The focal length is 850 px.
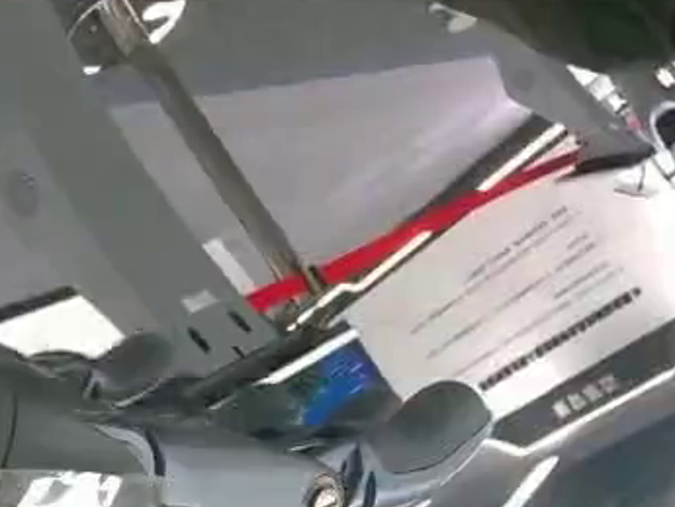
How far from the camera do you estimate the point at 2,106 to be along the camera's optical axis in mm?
1470

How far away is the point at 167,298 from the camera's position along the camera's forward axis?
4.546 feet

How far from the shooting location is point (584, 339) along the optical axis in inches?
214.39

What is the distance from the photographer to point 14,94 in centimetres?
147.8

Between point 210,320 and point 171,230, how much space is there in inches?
7.42

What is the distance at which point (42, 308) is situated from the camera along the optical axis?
3224mm

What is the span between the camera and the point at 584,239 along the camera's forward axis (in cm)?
561.8

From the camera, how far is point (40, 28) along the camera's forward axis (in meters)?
1.60

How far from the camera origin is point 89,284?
1420 mm

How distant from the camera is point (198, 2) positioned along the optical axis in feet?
7.18

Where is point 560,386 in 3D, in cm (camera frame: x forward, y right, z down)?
(532.9, 135.2, 80.5)

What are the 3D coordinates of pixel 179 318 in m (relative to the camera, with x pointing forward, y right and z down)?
(1.376, -0.260, 0.104)

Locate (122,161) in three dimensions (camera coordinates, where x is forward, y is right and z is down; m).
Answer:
(1.517, -0.394, -0.169)
